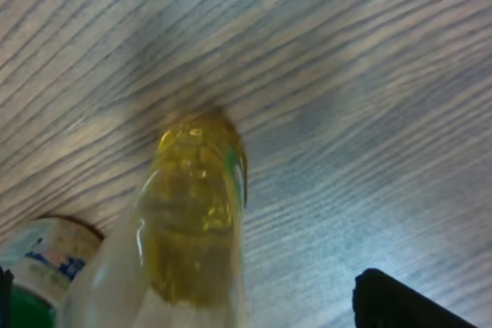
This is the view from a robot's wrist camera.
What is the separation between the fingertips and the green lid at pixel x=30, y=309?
95 mm
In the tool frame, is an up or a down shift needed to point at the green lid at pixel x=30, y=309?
down
